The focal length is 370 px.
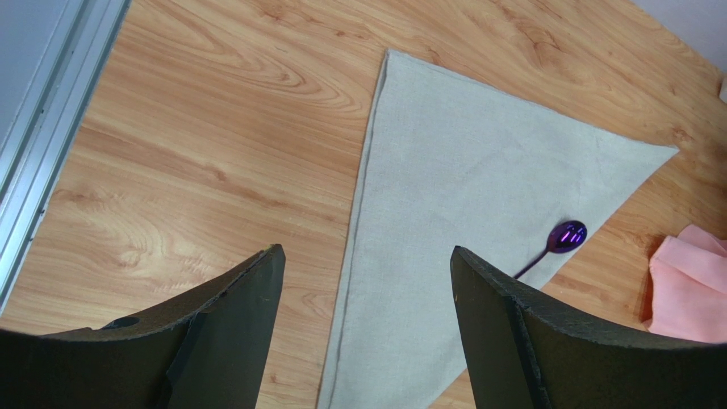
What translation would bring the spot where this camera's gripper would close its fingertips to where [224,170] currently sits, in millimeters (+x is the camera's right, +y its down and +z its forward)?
(-132, -54, 189)

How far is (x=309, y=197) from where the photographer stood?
1.204 ft

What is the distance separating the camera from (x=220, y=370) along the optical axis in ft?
0.286

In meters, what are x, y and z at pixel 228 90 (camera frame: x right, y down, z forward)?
(-0.130, -0.109, 0.341)

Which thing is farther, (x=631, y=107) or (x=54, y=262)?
(x=631, y=107)

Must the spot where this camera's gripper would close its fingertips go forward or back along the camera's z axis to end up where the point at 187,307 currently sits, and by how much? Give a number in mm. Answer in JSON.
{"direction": "back", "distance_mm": 65}

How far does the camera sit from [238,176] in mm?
343

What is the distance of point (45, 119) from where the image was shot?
307 mm

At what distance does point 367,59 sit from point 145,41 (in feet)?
0.679

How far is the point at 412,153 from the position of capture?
0.407 metres

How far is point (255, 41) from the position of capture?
1.150 ft

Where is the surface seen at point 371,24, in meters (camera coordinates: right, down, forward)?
(0.003, -0.198, 0.396)

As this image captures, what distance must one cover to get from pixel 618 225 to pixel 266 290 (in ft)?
1.871

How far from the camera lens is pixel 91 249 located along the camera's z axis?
299mm

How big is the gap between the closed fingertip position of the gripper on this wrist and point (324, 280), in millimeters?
232

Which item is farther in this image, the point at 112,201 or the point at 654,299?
the point at 654,299

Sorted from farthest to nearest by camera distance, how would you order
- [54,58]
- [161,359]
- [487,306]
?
[54,58]
[487,306]
[161,359]

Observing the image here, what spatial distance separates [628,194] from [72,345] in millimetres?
647

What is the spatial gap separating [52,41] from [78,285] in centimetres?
20.9

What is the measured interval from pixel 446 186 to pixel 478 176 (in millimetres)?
47

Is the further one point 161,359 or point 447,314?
point 447,314

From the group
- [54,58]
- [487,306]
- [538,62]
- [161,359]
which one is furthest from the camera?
[538,62]

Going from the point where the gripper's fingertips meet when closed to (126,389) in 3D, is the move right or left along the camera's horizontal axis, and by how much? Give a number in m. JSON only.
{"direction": "left", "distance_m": 0.037}

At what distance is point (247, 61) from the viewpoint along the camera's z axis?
1.142 feet

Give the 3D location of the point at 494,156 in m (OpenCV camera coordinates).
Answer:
(0.154, -0.063, 0.449)

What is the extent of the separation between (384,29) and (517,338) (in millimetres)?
389

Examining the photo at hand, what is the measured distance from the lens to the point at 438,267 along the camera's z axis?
41.7 centimetres
